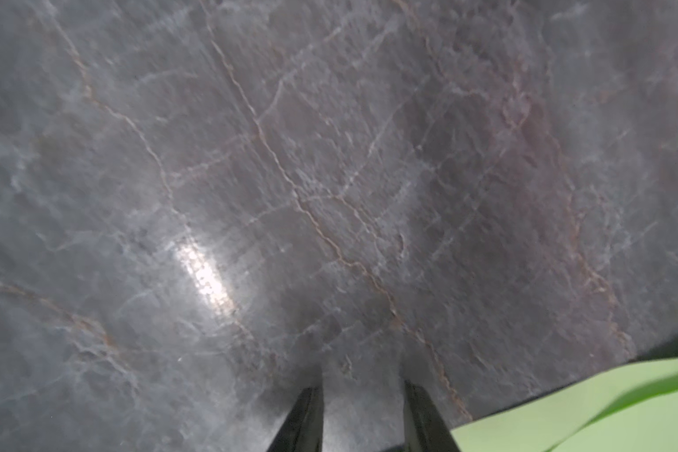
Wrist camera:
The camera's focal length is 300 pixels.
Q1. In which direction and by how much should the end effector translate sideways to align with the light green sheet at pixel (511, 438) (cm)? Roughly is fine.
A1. Something like 5 cm to the right.

